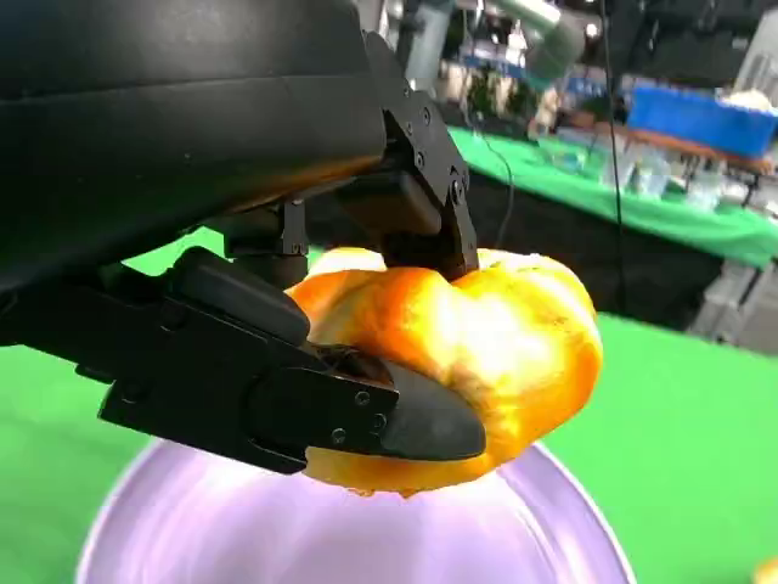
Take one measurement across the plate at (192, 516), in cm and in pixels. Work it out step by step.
Real span ≈ 19.2 cm
Opposite edges: (101, 512), (598, 512)
Apparent span = 598 − 101 = 497 px
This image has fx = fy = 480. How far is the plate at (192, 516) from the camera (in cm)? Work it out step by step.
Distance from the camera = focal length × real span / apparent span = 480 × 19.2 / 497 = 18.5 cm
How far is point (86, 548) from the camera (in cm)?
14.9
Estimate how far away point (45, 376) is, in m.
0.26
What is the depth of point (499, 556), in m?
0.20
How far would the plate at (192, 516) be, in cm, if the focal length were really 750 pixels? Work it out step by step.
Distance from the camera = focal length × real span / apparent span = 750 × 19.2 / 497 = 29.0 cm
